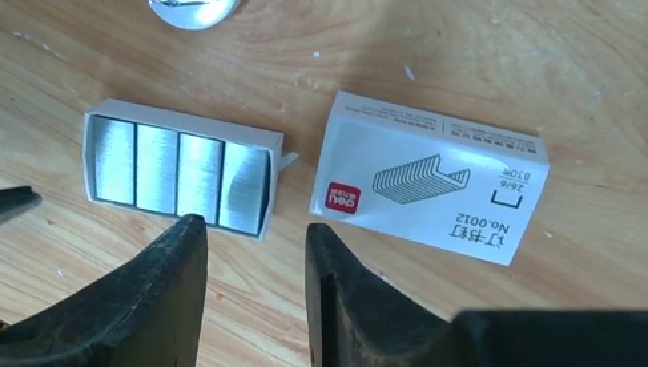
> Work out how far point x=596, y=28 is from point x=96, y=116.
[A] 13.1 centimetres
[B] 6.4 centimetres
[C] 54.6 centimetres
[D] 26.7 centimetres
[A] 13.1 centimetres
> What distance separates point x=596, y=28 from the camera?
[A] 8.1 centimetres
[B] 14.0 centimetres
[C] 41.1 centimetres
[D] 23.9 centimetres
[B] 14.0 centimetres
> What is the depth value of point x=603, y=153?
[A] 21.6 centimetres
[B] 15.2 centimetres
[B] 15.2 centimetres
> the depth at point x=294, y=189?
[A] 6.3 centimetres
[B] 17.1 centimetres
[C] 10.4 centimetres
[B] 17.1 centimetres
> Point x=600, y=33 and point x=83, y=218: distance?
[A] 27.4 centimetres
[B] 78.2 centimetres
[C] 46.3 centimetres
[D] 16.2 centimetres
[D] 16.2 centimetres
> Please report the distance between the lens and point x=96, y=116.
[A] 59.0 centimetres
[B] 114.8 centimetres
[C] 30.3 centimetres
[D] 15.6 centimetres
[D] 15.6 centimetres
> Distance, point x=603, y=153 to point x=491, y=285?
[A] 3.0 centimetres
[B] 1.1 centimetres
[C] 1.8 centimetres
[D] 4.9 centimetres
[D] 4.9 centimetres
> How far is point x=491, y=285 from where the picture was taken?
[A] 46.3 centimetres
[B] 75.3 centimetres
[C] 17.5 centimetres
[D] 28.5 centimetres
[C] 17.5 centimetres
